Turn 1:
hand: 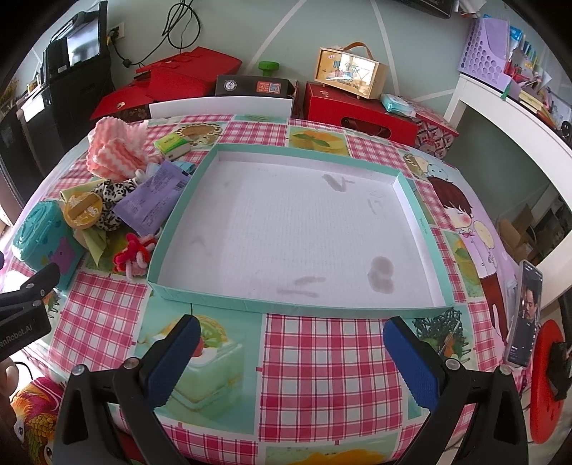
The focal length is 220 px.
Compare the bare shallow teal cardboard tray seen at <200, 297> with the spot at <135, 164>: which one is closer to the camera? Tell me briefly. The bare shallow teal cardboard tray seen at <200, 297> is nearer.
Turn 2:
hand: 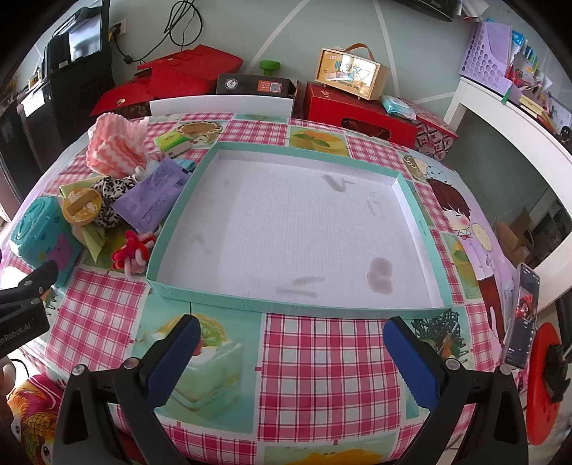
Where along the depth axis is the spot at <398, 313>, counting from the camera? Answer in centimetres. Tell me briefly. 17.5 cm.
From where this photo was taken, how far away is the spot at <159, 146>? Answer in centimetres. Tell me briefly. 28.5 cm or so.
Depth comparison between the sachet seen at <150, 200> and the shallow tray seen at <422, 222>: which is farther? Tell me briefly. The shallow tray is more distant.
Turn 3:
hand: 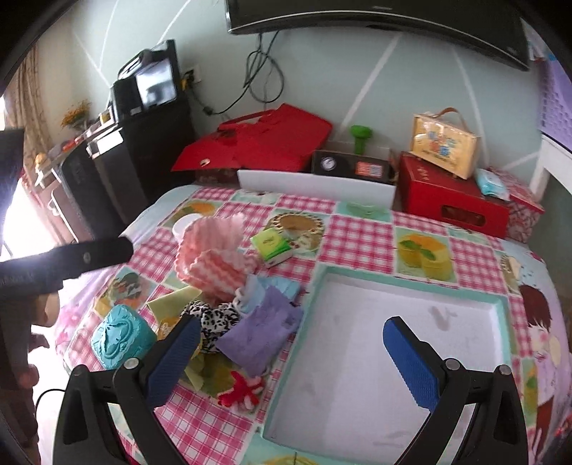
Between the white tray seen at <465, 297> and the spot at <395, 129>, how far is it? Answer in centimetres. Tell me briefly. 58.0 cm
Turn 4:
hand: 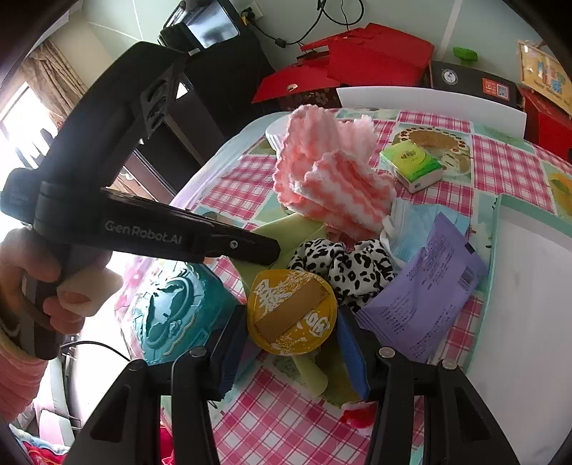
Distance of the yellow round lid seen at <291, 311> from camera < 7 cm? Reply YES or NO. NO
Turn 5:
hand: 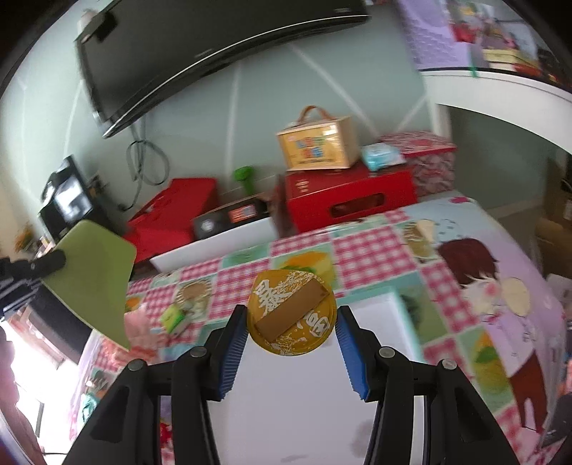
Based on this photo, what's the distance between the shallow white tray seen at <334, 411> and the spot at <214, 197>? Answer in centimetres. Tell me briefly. Around 66.8 cm.
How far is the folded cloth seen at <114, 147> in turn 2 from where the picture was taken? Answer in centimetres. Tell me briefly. 19.3 cm from the camera.
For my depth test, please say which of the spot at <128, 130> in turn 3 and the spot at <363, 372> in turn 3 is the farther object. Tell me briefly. The spot at <128, 130> in turn 3 is the more distant one.
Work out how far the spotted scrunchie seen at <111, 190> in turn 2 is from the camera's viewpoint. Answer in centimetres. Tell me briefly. 18.5 cm from the camera.
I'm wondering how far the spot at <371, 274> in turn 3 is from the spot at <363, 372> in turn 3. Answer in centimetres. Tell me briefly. Estimated: 12.7 cm.
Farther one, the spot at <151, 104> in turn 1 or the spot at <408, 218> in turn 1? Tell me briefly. The spot at <151, 104> in turn 1, I'd say.
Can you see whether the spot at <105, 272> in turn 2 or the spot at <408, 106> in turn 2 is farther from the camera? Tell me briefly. I think the spot at <408, 106> in turn 2.
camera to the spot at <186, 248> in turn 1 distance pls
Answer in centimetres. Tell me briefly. Its depth is about 20.6 cm.
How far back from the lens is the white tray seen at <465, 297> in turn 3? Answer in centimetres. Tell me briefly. Roughly 23.6 cm.
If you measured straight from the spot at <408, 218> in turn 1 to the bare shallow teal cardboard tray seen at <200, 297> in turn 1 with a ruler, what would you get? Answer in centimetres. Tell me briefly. roughly 27.2 cm
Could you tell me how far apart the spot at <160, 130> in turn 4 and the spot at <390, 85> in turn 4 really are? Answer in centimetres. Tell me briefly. ~63.4 cm
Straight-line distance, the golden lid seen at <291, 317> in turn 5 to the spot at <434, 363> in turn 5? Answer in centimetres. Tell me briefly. Close to 20.2 cm.
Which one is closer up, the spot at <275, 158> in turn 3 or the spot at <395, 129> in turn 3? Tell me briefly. Should be the spot at <275, 158> in turn 3.
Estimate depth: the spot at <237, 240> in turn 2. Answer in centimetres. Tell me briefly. Roughly 21.8 cm from the viewpoint.
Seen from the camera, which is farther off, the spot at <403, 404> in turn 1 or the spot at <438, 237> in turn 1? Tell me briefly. Farther: the spot at <438, 237> in turn 1
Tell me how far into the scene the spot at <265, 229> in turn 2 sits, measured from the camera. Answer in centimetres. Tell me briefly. Somewhere near 23.1 cm.
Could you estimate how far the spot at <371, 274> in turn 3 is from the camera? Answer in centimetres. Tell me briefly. It's about 27.6 cm away.
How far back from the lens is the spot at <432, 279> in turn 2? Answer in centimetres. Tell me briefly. The depth is 21.1 cm.
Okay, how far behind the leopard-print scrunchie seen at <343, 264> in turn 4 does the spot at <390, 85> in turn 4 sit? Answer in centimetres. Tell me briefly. 17.0 cm behind.
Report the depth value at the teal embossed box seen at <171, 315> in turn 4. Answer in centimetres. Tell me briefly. Somewhere near 11.4 cm.
